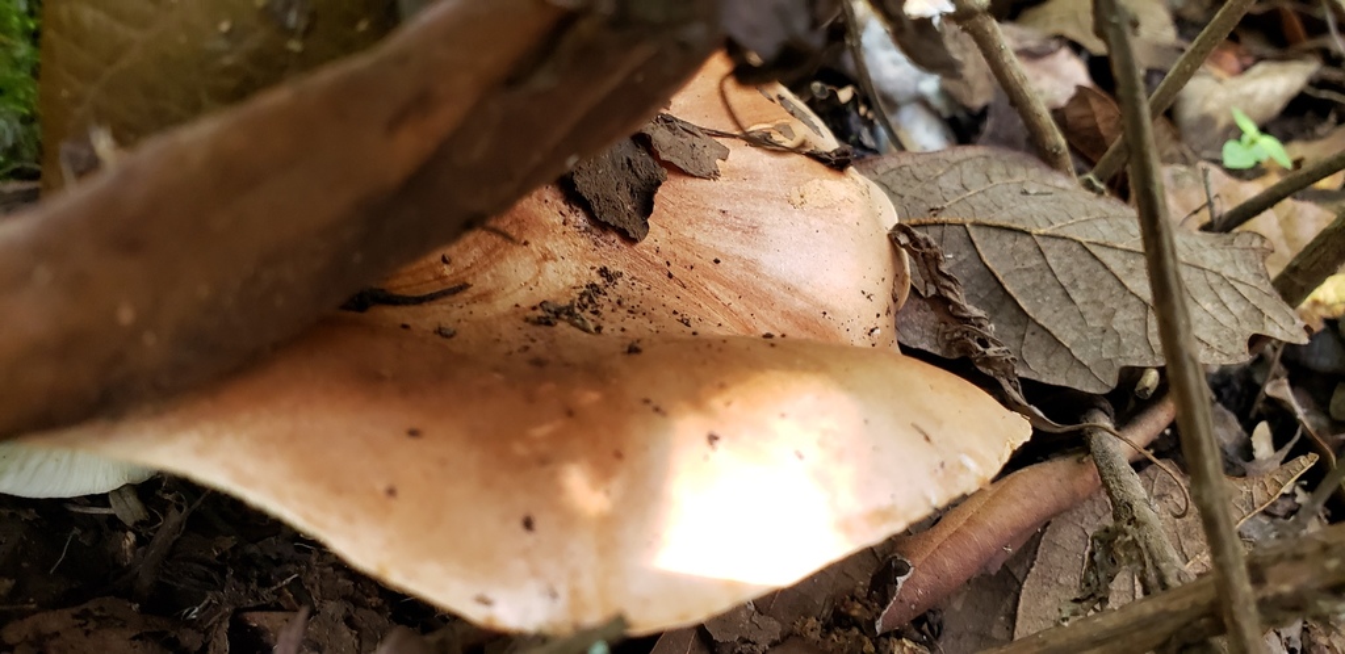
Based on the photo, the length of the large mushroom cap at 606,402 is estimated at 12cm.
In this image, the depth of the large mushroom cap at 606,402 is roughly 14cm.
